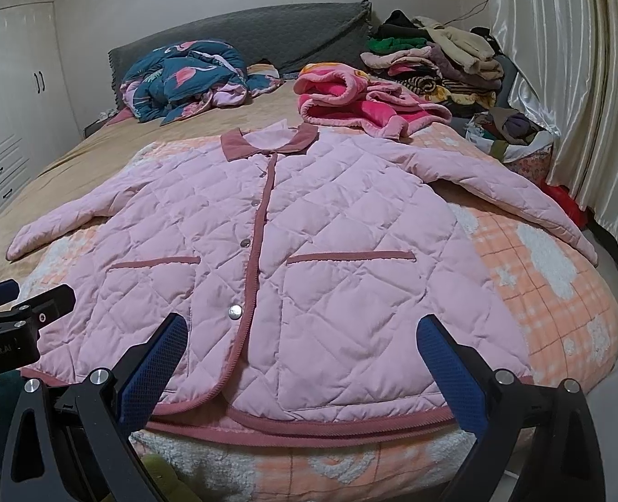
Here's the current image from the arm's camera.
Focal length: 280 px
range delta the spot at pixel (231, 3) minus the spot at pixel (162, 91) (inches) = 14.5
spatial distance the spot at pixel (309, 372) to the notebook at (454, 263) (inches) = Notebook not visible
